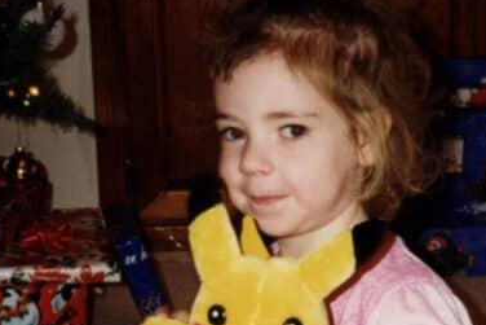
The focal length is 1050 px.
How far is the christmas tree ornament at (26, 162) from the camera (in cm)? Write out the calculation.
Edge pixels: (3, 171), (48, 172)
Actual size ≈ 7.9 cm
Apparent size = √((48 - 3)² + (172 - 171)²) = 45 px
Distance from the camera = focal length · actual size / apparent size = 1050 · 7.9 / 45 = 184.3 cm
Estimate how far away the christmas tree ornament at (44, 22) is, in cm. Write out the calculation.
Edge pixels: (32, 7), (64, 43)
Actual size ≈ 9.0 cm
Apparent size = √((64 - 32)² + (43 - 7)²) = 48 px
Distance from the camera = focal length · actual size / apparent size = 1050 · 9.0 / 48 = 196.9 cm
